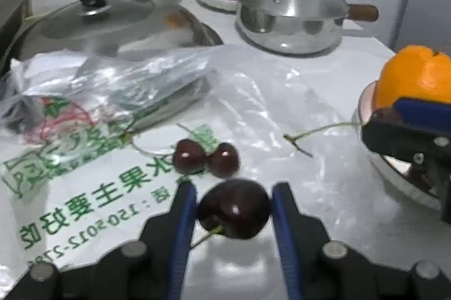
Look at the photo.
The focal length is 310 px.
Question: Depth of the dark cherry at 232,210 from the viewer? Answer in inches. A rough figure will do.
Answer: 4 in

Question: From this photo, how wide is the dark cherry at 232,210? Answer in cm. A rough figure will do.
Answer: 3 cm

